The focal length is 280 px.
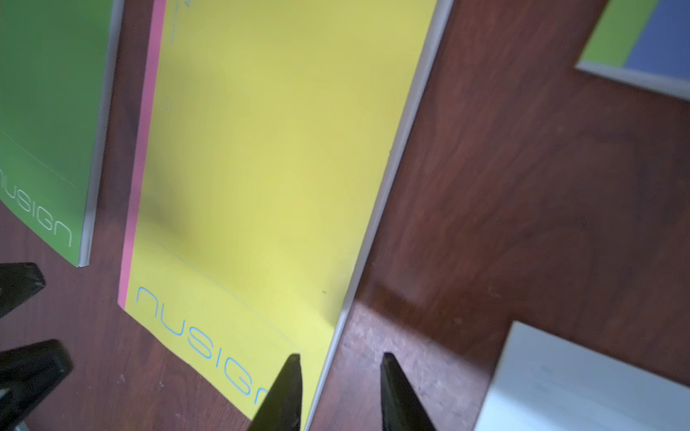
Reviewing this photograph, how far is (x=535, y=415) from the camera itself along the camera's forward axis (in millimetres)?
94

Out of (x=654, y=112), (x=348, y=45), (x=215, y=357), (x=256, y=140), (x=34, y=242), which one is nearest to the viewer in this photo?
(x=654, y=112)

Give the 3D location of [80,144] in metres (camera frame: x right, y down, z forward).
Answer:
(-0.171, -0.043, 0.181)

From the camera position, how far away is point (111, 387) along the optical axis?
0.666 ft

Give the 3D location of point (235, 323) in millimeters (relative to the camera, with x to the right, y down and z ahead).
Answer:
(-58, 53, 146)

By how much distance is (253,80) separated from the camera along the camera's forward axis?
12.5cm

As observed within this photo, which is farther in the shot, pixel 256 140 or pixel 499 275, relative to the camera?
pixel 256 140

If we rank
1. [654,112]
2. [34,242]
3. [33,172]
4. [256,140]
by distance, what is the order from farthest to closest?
[34,242], [33,172], [256,140], [654,112]

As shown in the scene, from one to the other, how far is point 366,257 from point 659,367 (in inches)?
3.75

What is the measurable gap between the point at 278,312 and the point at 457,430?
0.287 ft

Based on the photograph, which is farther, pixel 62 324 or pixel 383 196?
pixel 62 324

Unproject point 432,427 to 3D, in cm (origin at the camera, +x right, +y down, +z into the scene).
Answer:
(2.1, 4.6, 6.4)

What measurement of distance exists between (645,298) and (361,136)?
0.101 meters

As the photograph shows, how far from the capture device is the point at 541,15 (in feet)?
0.269

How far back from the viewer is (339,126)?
0.112 m

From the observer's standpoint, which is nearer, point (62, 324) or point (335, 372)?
point (335, 372)

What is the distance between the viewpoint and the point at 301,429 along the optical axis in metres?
0.134

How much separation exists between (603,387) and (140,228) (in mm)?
228

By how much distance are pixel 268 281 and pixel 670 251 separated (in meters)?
0.143

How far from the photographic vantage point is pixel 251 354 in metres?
0.143

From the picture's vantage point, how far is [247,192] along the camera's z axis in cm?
13.4

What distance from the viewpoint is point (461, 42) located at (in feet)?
0.300

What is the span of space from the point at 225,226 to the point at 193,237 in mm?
25
